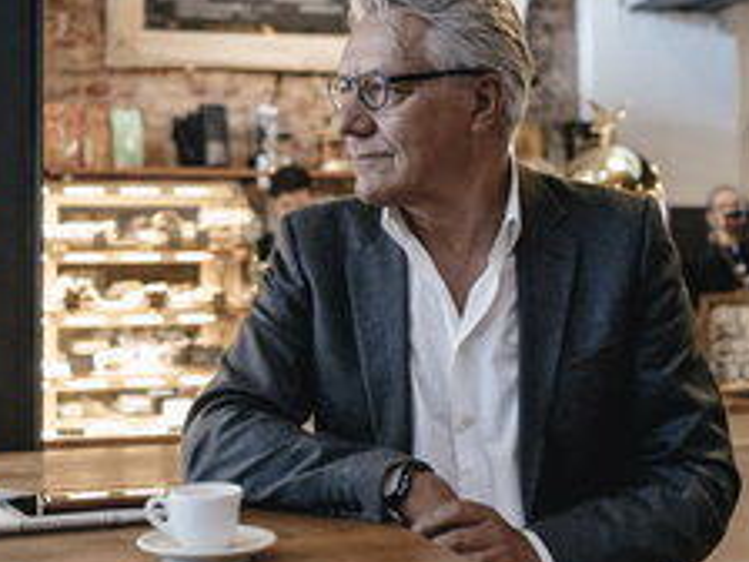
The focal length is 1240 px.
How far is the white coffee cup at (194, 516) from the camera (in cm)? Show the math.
Edge pixels: (146, 516), (240, 516)
True size: about 9.5 cm
Apparent size = 240 - 146 = 94 px
Distance = focal length * true size / apparent size = 1240 * 9.5 / 94 = 125.3 cm
